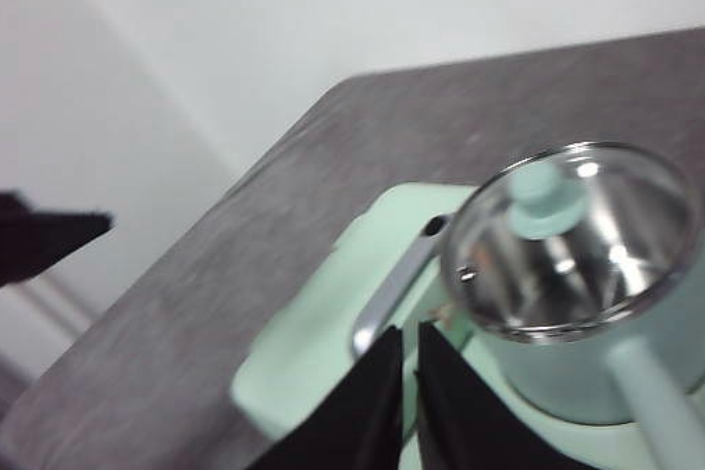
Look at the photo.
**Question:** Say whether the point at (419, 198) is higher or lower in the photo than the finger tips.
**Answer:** Higher

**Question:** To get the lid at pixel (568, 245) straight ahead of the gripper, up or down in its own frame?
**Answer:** Down

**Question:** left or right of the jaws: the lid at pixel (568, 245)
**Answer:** Right

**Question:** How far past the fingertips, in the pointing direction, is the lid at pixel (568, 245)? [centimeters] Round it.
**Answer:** 22 centimeters

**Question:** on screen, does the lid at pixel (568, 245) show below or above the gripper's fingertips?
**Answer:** Above

